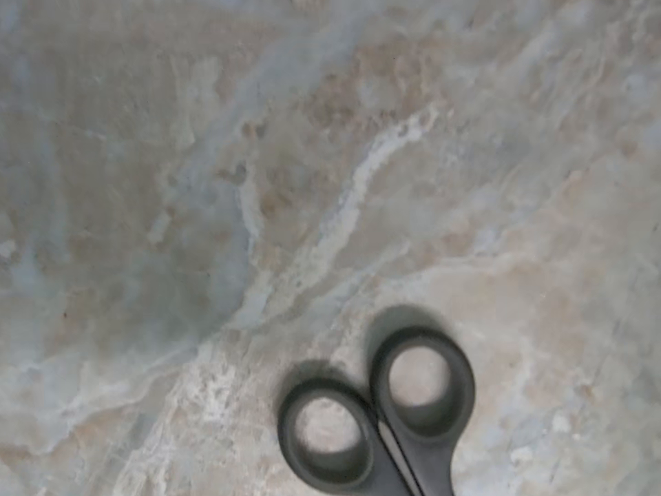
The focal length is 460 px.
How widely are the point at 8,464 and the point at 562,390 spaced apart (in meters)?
0.19

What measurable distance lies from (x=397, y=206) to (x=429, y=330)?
0.127ft

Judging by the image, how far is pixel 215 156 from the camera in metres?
0.15

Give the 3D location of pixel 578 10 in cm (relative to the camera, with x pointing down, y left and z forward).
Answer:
(-6.8, -7.5, 16.4)

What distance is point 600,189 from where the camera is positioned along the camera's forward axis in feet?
0.53

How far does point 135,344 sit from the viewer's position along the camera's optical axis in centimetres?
14.7

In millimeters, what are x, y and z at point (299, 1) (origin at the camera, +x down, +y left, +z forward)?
(-73, 11, 158)

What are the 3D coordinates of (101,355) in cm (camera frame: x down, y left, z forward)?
(3.4, 7.8, 14.6)

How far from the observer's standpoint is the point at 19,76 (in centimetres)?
15.0

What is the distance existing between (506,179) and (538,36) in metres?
0.04

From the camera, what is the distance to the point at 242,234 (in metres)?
0.15

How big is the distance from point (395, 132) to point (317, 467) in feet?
0.35

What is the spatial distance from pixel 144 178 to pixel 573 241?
0.14 metres

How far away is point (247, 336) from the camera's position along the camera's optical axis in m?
0.15

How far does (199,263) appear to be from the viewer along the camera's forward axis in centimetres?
15.1

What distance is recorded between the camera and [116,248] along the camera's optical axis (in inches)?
5.86

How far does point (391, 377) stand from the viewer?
0.501ft
